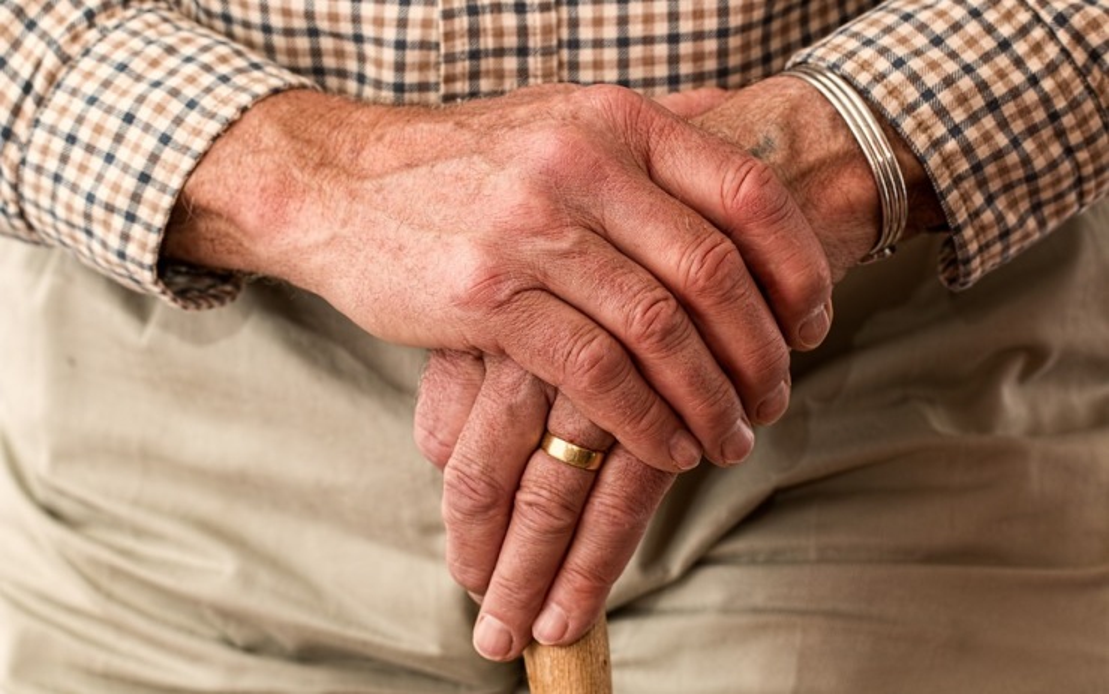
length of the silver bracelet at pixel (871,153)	6.1 cm
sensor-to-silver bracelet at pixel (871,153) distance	67.8 cm
